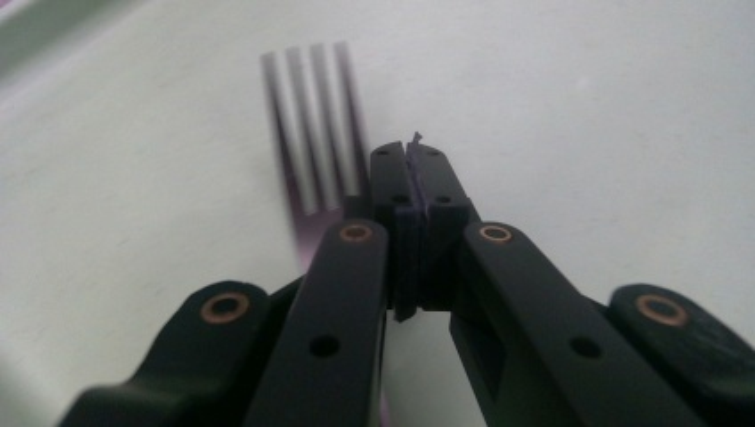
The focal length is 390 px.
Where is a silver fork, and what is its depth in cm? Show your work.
Pixel: (326, 169)
Endpoints: (280, 162), (363, 148)
Apparent size = sqrt((363 - 280)^2 + (162 - 148)^2) = 84 px
True size ≈ 2.3 cm
Depth = focal length * true size / apparent size = 390 * 2.3 / 84 = 10.7 cm
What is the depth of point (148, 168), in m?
0.100
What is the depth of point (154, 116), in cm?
10.1
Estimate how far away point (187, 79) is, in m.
0.102
